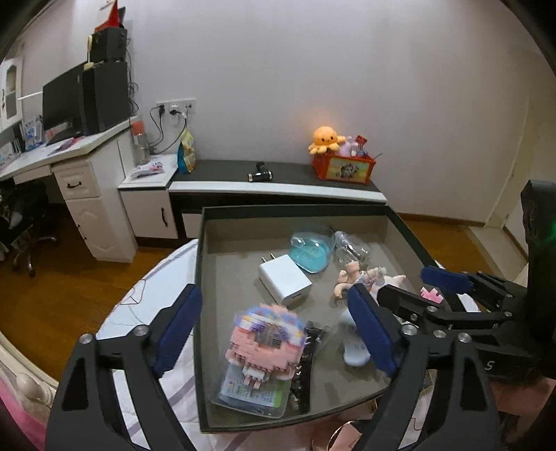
is the white charger cube at (282, 278) more than 90 mm across
Reply YES or NO.
NO
If a person carried the pink brick model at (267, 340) to the white charger cube at (282, 278), would they be moving it farther from the camera or closer to the camera?
farther
